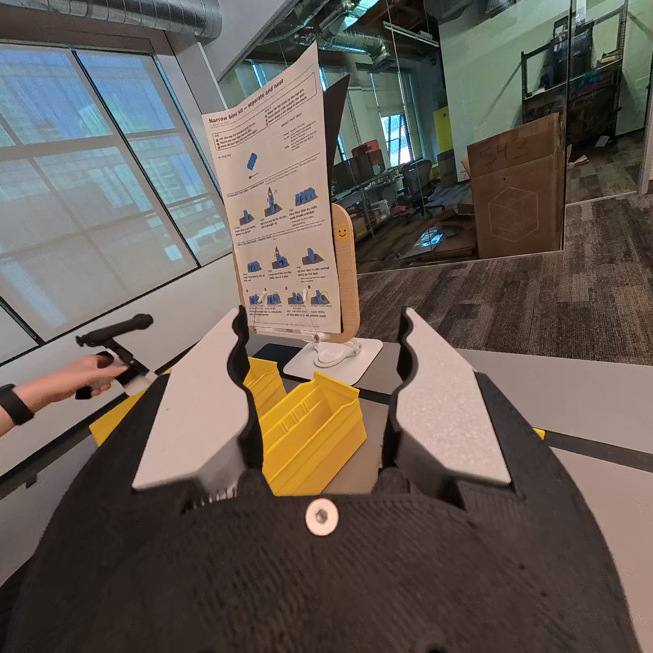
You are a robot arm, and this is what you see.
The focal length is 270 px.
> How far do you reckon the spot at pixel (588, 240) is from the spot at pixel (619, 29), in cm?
410 cm.
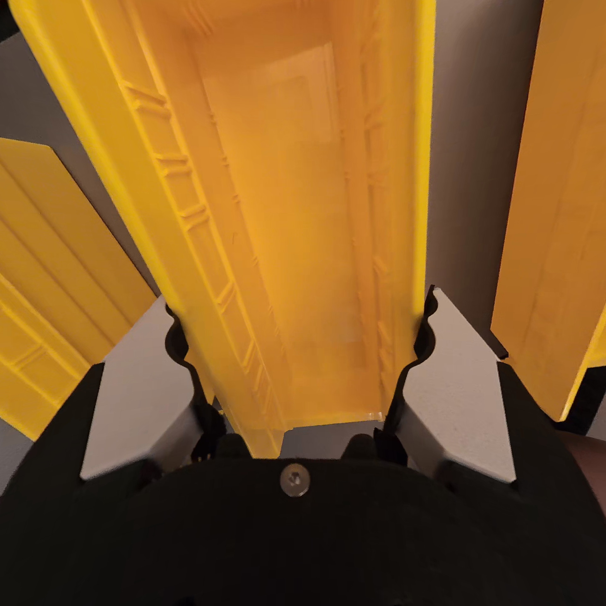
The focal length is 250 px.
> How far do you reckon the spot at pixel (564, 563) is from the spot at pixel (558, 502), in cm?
1 cm.
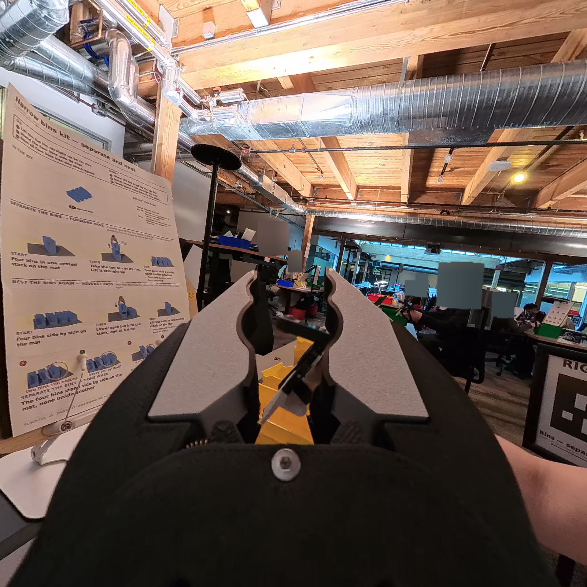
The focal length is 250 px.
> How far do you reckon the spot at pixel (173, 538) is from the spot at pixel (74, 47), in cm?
429 cm.
